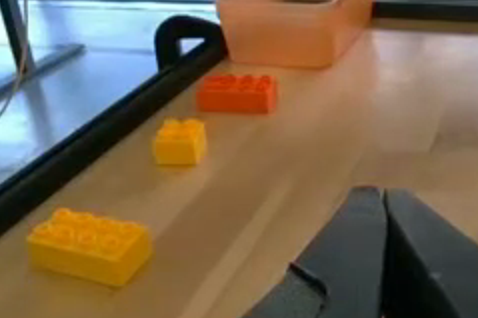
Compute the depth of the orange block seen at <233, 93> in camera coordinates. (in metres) about 0.564 m
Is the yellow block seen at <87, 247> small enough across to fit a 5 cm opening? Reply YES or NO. YES
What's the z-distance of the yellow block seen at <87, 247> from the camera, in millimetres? about 363 mm
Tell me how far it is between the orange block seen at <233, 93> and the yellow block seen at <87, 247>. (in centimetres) about 22.7 cm
